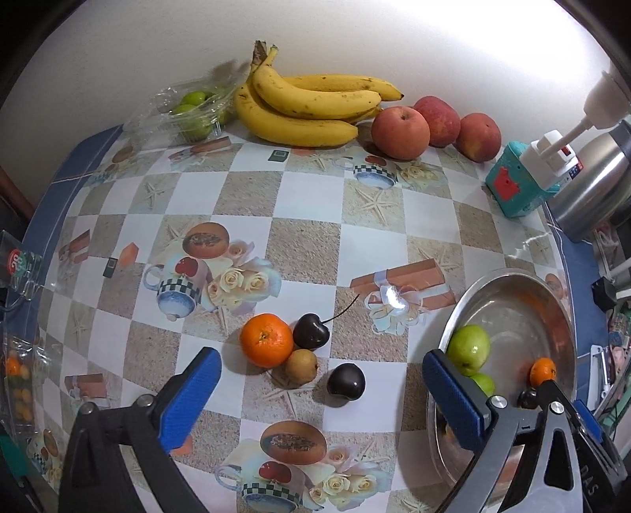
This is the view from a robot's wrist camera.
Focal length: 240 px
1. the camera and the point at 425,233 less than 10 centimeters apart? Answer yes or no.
no
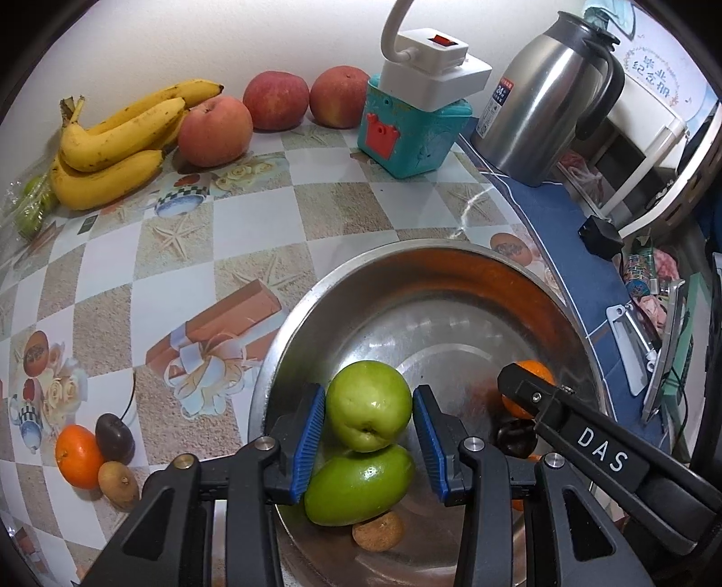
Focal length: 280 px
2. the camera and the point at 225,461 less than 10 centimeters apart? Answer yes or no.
yes
